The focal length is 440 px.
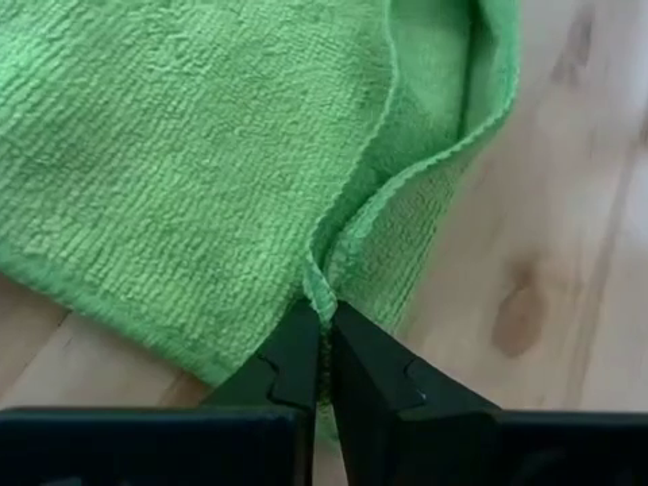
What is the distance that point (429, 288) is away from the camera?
0.13m

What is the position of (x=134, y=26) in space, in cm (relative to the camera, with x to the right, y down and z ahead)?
(-4.9, -5.6, 10.9)

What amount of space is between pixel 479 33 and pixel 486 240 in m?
0.07

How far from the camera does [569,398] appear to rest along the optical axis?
0.463 ft

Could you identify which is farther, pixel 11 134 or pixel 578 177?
pixel 578 177

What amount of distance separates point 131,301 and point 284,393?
0.173ft

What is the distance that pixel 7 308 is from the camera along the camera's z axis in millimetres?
88

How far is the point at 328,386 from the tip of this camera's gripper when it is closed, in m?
0.02

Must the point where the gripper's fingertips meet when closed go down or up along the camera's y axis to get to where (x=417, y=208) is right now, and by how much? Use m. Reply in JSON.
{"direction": "up", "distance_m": 0.030}

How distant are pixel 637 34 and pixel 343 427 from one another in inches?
8.70

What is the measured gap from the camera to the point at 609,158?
0.18 metres

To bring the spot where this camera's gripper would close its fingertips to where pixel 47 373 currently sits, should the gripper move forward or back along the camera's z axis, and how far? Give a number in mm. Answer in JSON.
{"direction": "back", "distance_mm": 22}

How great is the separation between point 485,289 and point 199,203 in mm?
89

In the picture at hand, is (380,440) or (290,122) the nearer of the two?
(380,440)

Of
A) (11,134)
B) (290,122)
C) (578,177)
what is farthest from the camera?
(578,177)

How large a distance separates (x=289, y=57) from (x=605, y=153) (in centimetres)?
13.0

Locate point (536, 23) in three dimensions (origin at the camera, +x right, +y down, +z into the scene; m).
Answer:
(0.082, -0.086, 0.177)

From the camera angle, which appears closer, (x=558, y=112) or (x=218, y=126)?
(x=218, y=126)

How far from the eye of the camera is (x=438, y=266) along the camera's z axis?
135mm

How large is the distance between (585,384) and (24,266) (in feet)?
0.54

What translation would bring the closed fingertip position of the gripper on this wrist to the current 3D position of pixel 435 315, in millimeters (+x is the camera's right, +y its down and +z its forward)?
(31, 1, 20)

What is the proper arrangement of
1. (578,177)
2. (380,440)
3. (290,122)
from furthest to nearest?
(578,177), (290,122), (380,440)

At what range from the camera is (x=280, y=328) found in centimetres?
8.6

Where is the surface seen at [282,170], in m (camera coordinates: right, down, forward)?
(-0.012, -0.020, 0.120)

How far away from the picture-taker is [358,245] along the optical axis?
11.7 centimetres

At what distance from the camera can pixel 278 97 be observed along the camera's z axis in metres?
0.12

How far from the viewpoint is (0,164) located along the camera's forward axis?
0.294 ft
